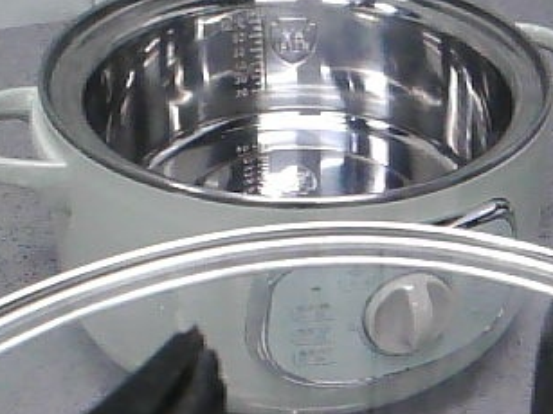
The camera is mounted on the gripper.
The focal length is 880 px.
Any idea how far the surface at <413, 362> is from the surface at <247, 267>? In millimeters, please. Format: JSON
Answer:
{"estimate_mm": 200}
quick check: the surface at <247, 267> or the surface at <172, 29> closer to cam? Format: JSON
Answer:
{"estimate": "surface at <247, 267>"}
The surface at <413, 362> and the surface at <326, 157>: how much farther off is the second one? In millimeters, please. Format: JSON
Answer:
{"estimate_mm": 149}
Where along the depth axis is the surface at <393, 26>, counting from the camera? In millimeters, please. Format: JSON
Answer:
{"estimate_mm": 497}
